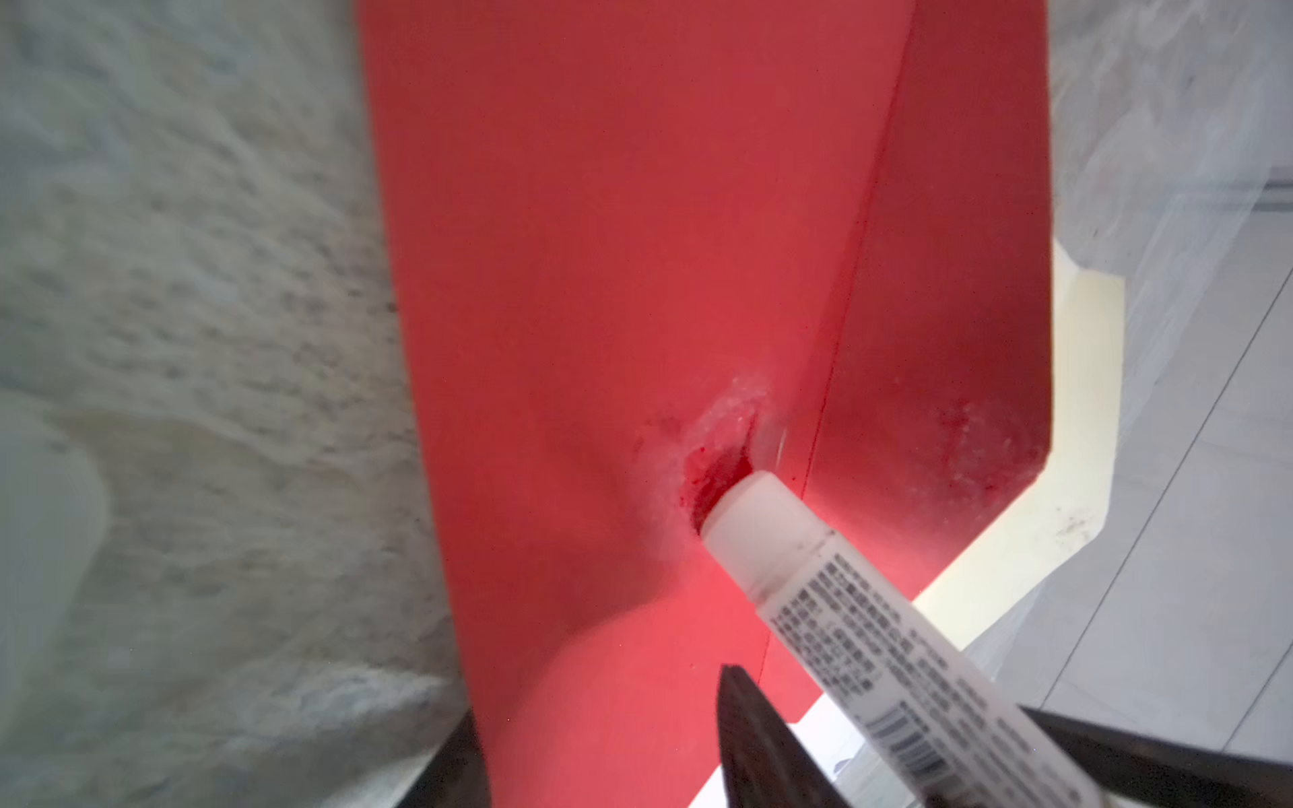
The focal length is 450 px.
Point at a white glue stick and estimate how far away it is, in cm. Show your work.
Pixel: (963, 745)
Opposite edges: (847, 715), (934, 627)
Size in pixels = sqrt((934 - 847)^2 + (715 - 627)^2) = 124 px
Physical size: about 2.3 cm
Depth = focal length * physical size / size in pixels = 450 * 2.3 / 124 = 8.3 cm
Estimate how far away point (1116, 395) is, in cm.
21.9
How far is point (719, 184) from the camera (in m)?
0.075
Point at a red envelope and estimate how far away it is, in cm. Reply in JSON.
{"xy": [720, 209], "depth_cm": 7.7}
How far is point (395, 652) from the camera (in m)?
0.078
